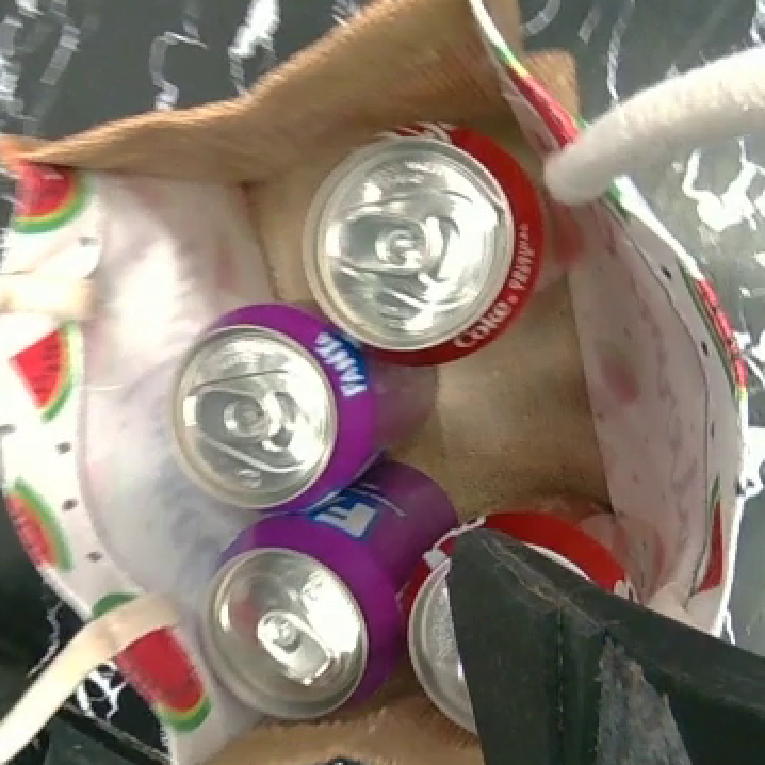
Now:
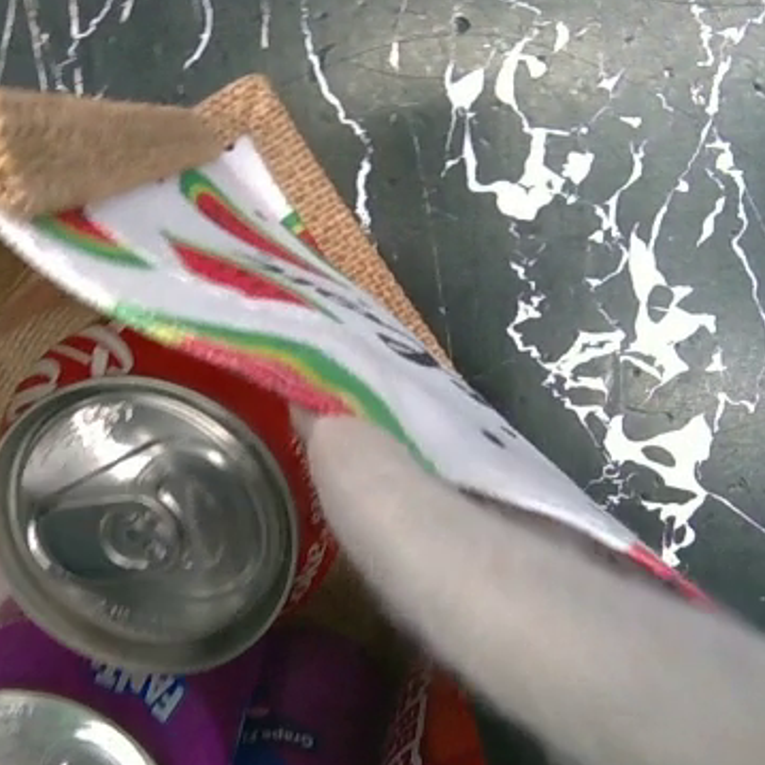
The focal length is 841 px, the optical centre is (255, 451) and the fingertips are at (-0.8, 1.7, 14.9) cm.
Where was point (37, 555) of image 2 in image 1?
[330, 245]
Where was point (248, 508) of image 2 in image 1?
[481, 255]
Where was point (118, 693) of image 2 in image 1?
[328, 365]
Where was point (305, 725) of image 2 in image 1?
[400, 506]
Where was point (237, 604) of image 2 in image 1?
[443, 316]
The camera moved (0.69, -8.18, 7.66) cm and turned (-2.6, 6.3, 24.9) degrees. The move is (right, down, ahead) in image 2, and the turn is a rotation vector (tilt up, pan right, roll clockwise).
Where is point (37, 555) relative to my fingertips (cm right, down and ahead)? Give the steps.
In image 1: (330, 245)
Lens distortion: small
Corrected for the turn = (330, 245) rotated by (2.6, -6.3, -24.9) degrees = (137, 212)
Disparity in y = 212 - 555 = -343 px
Pixels from centre = 212 - 451 = -239 px
Depth = (focal length * move down - pixels from centre * move ahead) / disparity = (841 * (-8.18) - (-239) * 7.66) / (-343) = (-6879.38 - (-1830.74)) / (-343) = -5048.64 / (-343) = 14.7 cm
Right of the camera = (x - centre x) * depth / focal length = (37 - 255) * 14.7 / 841 = -3.8 cm
Down from the camera = (y - centre y) * depth / focal length = (555 - 451) * 14.7 / 841 = 1.8 cm
From the fingertips = (right, down, depth) - fingertips = (-3.8, 1.8, 14.7) - (-0.8, 1.7, 14.9) = (-3.0, 0.1, -0.2) cm
If I closed now, would that point be between the fingertips? maybe
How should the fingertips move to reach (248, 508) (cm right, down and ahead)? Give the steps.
In image 1: (481, 255)
Lens distortion: small
Corrected for the turn = (481, 255) rotated by (2.6, -6.3, -24.9) degrees = (279, 162)
Disparity in y = 162 - 508 = -346 px
Pixels from centre = 162 - 451 = -289 px
Depth = (focal length * move down - pixels from centre * move ahead) / disparity = (841 * (-8.18) - (-289) * 7.66) / (-346) = (-6879.38 - (-2213.74)) / (-346) = -4665.64 / (-346) = 13.5 cm
Right of the camera = (x - centre x) * depth / focal length = (248 - 255) * 13.5 / 841 = -0.1 cm
Down from the camera = (y - centre y) * depth / focal length = (508 - 451) * 13.5 / 841 = 0.9 cm
From the fingertips = (right, down, depth) - fingertips = (-0.1, 0.9, 13.5) - (-0.8, 1.7, 14.9) = (0.7, -0.8, -1.4) cm
If I closed now, would that point be between the fingertips? maybe
